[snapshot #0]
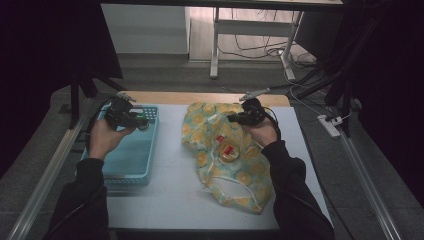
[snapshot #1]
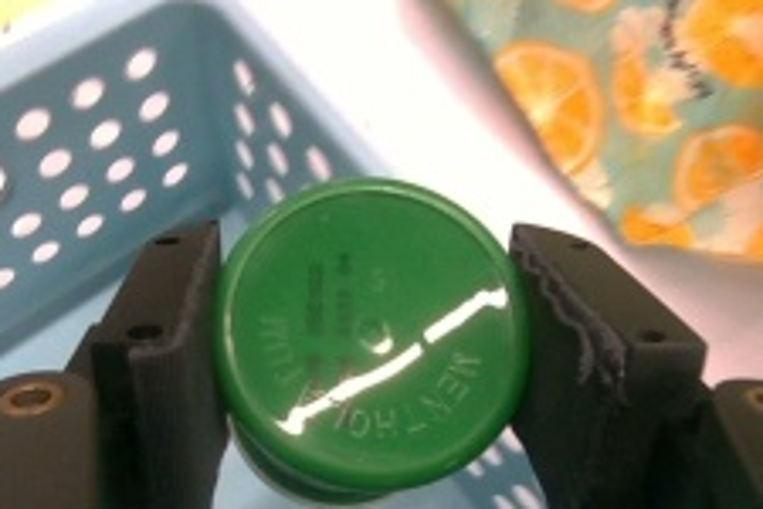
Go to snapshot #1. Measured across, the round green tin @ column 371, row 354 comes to 4 centimeters.
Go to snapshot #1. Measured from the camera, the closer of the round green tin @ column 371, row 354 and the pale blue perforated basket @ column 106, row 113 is the round green tin.
